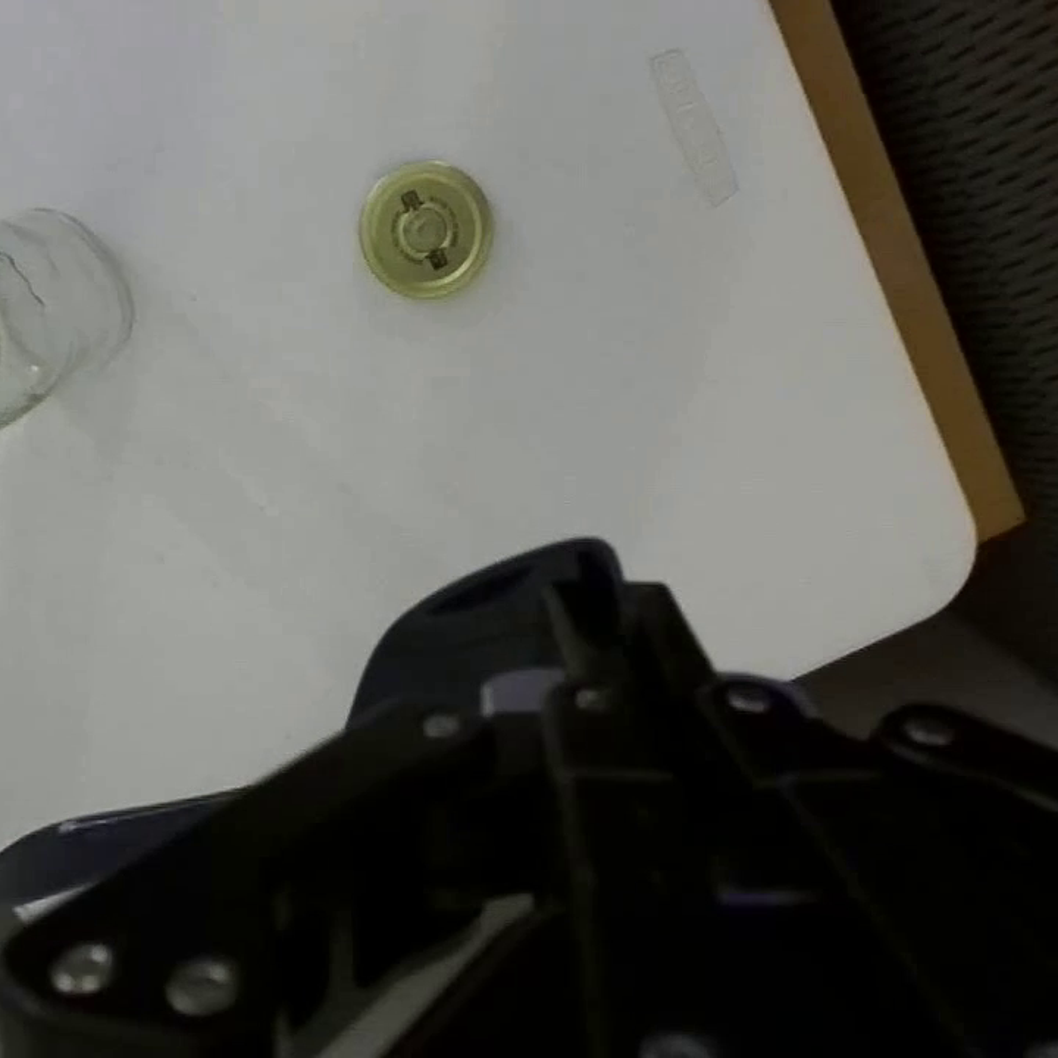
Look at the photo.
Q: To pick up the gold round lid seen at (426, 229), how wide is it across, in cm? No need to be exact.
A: 7 cm
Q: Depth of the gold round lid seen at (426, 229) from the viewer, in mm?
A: 546 mm
